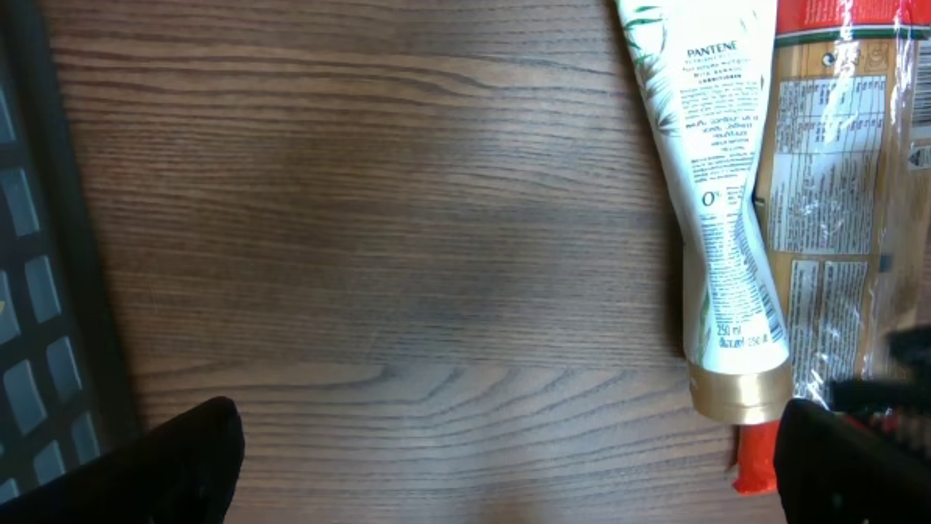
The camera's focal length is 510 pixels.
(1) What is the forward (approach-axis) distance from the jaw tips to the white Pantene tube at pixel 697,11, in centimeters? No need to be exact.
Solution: 17 cm.
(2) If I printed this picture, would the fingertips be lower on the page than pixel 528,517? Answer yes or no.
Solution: No.
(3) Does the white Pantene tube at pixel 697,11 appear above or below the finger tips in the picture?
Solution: Above.
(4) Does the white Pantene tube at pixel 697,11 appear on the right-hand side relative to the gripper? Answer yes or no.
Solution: yes
